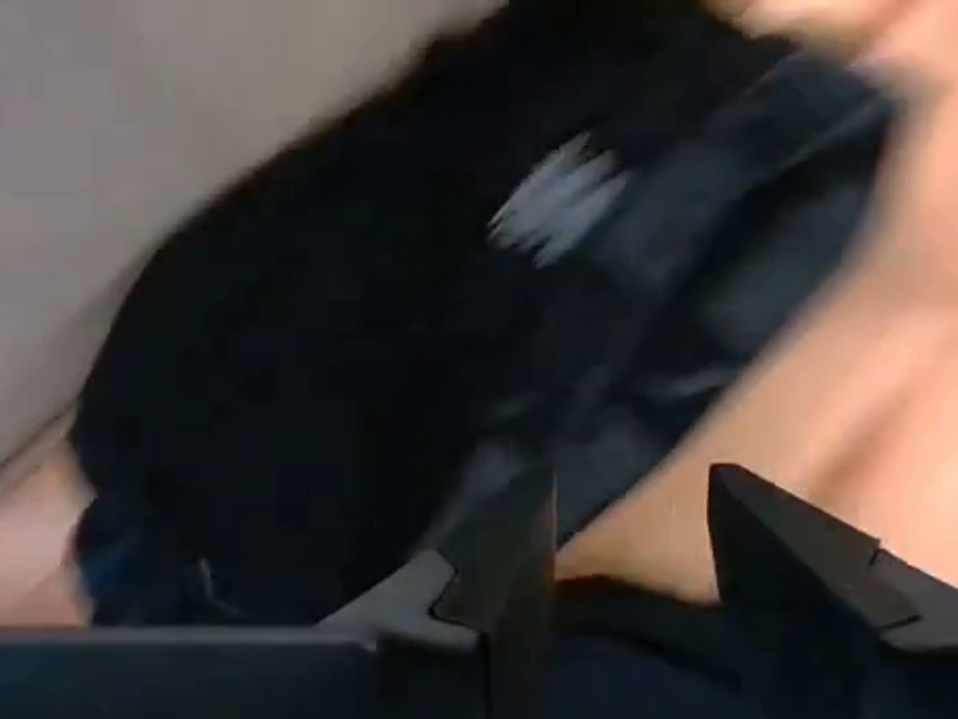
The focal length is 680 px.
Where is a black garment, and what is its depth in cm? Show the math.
Position in the image: (352, 362)
Opposite edges: (326, 127), (595, 512)
Apparent span = √((595 − 326)² + (512 − 127)²) = 470 px
Physical span ≈ 16.5 cm
Depth = focal length × physical span ÷ apparent span = 680 × 16.5 ÷ 470 = 23.9 cm
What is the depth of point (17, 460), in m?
0.221
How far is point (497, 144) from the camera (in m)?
0.235
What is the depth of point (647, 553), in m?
0.237
